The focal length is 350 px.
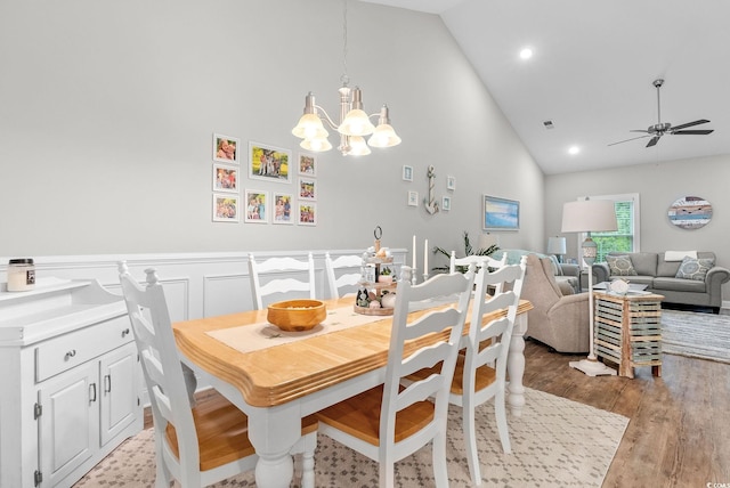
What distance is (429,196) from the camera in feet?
15.6

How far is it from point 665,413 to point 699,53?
4512 mm

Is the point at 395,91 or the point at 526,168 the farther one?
the point at 526,168

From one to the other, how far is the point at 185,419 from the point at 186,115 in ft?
7.46

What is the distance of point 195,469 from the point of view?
3.45 feet

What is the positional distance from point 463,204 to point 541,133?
2511mm

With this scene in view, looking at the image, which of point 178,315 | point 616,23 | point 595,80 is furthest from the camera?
point 595,80

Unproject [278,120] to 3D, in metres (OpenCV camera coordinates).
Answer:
(-0.77, -1.11, 3.14)

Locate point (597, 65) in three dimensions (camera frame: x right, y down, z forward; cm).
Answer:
(318, -244, 481)

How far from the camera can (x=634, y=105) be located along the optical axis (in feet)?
17.2

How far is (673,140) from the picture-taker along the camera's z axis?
594 cm

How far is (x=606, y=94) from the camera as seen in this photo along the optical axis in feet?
17.0

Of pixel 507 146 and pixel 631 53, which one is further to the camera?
pixel 507 146

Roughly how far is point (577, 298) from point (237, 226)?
317 centimetres

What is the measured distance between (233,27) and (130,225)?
5.77 feet

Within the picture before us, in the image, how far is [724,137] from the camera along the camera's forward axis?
5.54 meters

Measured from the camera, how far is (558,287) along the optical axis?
11.4 ft

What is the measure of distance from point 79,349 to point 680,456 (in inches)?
118

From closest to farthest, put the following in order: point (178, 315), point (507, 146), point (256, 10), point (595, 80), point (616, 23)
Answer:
1. point (178, 315)
2. point (256, 10)
3. point (616, 23)
4. point (595, 80)
5. point (507, 146)

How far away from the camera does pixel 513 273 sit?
1658mm

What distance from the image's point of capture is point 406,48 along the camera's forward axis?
439 cm

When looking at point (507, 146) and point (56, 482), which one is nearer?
point (56, 482)

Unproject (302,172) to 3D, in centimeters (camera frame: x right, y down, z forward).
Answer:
(-59, -67, 331)
